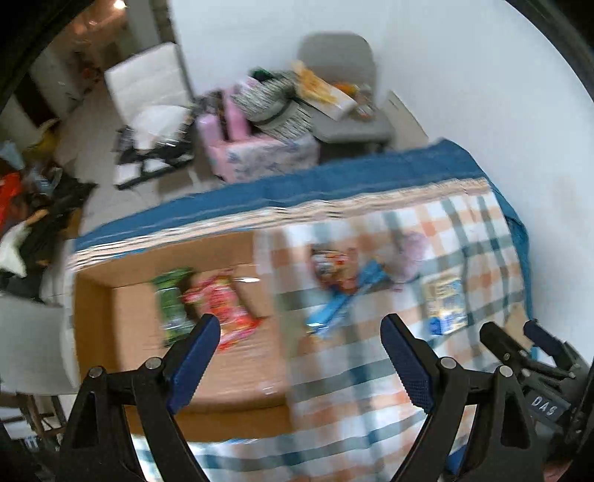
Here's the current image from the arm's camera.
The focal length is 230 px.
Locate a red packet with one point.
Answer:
<227, 312>
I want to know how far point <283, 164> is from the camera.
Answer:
1.029 meters.
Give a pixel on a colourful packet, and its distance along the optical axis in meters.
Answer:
<332, 273>, 0.329 meters
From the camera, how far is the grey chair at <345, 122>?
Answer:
0.897 meters.
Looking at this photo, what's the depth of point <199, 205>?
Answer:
0.388 meters.
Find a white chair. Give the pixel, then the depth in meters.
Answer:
<149, 85>, 0.692 meters
